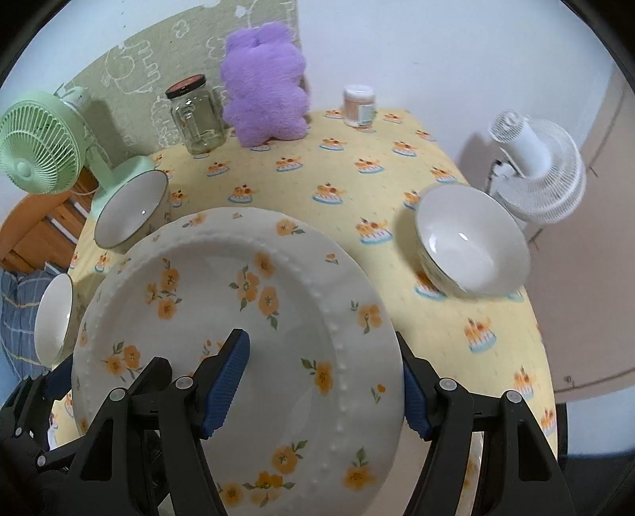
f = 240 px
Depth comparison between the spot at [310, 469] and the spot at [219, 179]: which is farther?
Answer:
The spot at [219, 179]
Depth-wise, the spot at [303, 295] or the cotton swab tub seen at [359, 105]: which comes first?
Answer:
The spot at [303, 295]
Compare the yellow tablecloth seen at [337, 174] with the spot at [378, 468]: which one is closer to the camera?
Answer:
The spot at [378, 468]
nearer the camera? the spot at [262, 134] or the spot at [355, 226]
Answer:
The spot at [355, 226]
